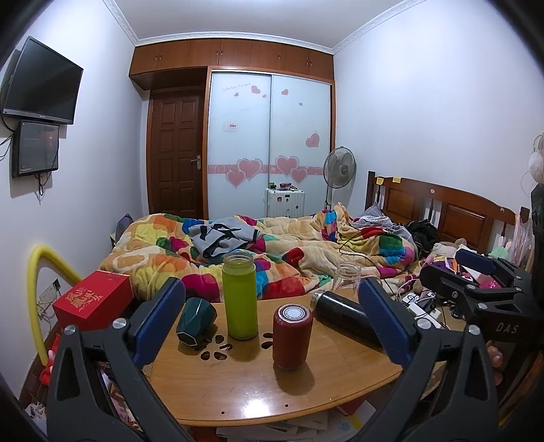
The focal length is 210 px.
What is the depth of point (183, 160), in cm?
265.8
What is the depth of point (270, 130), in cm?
226.2
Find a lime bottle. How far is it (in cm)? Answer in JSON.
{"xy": [238, 266], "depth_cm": 35.0}
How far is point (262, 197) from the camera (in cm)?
245.1
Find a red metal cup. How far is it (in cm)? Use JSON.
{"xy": [293, 320], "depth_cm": 27.8}
